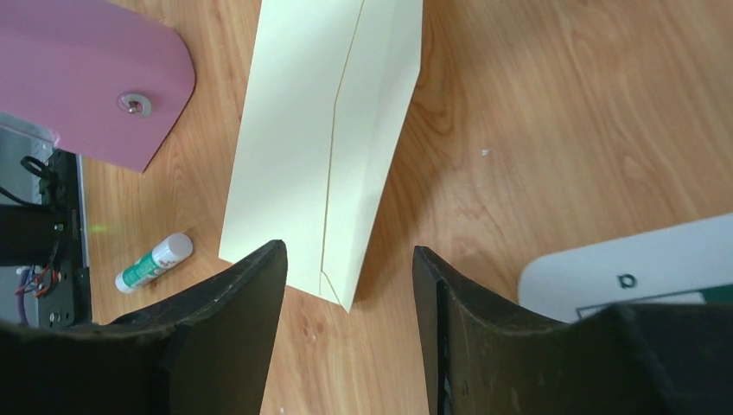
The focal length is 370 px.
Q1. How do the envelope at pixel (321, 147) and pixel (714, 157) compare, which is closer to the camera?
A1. Pixel (714, 157).

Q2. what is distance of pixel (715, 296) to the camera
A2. Roughly 12.0cm.

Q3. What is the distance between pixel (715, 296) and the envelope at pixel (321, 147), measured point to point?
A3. Roughly 18.2cm.

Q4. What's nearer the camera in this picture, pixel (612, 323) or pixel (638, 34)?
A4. Pixel (612, 323).

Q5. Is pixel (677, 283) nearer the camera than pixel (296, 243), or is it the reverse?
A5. Pixel (677, 283).

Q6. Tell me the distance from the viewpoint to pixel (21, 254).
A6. Roughly 36.1cm.

